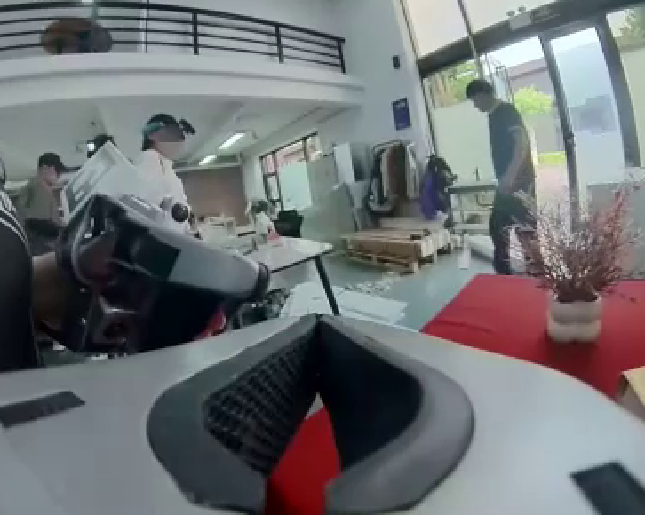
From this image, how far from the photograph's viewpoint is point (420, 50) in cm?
287.3

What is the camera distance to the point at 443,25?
249.6cm

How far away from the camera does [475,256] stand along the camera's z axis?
262.5cm

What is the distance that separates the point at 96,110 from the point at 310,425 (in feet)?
12.386

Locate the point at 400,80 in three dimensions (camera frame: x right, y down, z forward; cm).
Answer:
(111.9, -240.1, 308.7)

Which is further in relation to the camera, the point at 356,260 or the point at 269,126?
the point at 269,126

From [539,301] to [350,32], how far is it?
460.5 centimetres

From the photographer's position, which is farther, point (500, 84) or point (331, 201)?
point (331, 201)

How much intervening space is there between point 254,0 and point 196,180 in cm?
346.6

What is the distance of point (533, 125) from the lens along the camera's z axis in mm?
2410

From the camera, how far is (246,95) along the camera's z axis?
274.5 cm

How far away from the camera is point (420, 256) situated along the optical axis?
265.1cm

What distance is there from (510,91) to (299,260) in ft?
10.776

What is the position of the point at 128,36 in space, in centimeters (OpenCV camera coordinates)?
(-235.0, -244.4, 201.9)

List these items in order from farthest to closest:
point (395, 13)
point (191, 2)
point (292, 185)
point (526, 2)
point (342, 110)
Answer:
point (292, 185) > point (342, 110) > point (395, 13) > point (191, 2) > point (526, 2)

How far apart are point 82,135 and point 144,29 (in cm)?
197.9

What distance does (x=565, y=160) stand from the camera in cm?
227.3

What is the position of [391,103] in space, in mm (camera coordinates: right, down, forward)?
(1015, -2149, 3314)

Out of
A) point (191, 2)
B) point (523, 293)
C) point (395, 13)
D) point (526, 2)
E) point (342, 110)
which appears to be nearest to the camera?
point (523, 293)

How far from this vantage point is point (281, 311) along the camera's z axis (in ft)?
7.471

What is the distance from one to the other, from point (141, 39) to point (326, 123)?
3.145 m

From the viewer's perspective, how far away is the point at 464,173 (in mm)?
3140
